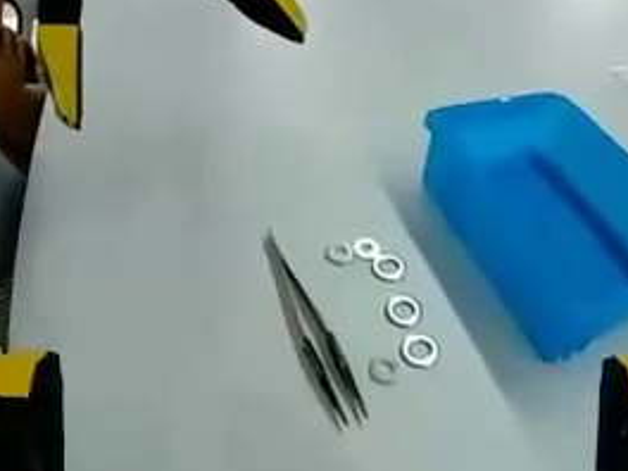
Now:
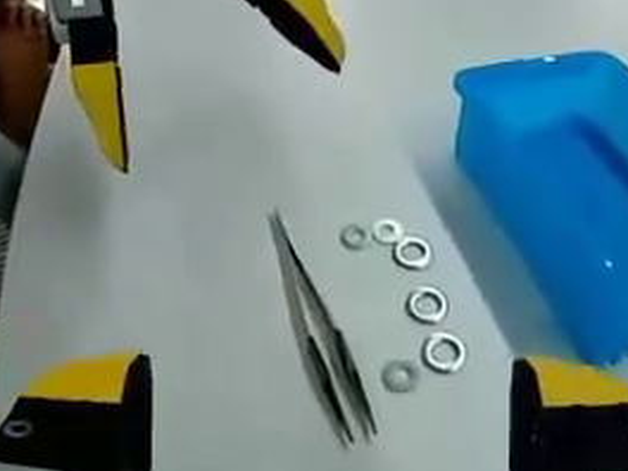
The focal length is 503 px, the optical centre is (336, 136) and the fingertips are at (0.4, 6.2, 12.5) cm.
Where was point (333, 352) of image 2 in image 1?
[326, 351]
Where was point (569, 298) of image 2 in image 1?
[525, 305]
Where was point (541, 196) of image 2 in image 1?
[500, 217]
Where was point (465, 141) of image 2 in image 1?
[432, 171]
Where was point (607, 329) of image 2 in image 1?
[559, 331]
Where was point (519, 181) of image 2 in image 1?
[481, 206]
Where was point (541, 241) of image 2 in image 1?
[500, 256]
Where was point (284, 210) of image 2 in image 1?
[276, 232]
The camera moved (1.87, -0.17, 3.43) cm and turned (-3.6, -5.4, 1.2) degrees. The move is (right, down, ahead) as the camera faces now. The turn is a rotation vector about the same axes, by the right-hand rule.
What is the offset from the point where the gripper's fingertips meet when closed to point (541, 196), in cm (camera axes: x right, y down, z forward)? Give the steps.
In image 1: (500, 217)
Lens distortion: too large to triangulate
Depth: about 20.8 cm
Right of the camera: about 9.0 cm
Down from the camera: about 2.6 cm
Offset = (right, down, depth) - fingertips = (9.0, 2.6, 20.8) - (0.4, 6.2, 12.5) = (8.6, -3.6, 8.3) cm
Between the fingers? no
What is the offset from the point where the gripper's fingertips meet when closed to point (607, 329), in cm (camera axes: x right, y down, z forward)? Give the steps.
In image 1: (559, 331)
Lens distortion: too large to triangulate
Depth: about 16.9 cm
Right of the camera: about 10.8 cm
Down from the camera: about 7.7 cm
Offset = (right, down, depth) - fingertips = (10.8, 7.7, 16.9) - (0.4, 6.2, 12.5) = (10.4, 1.5, 4.4) cm
Between the fingers? no
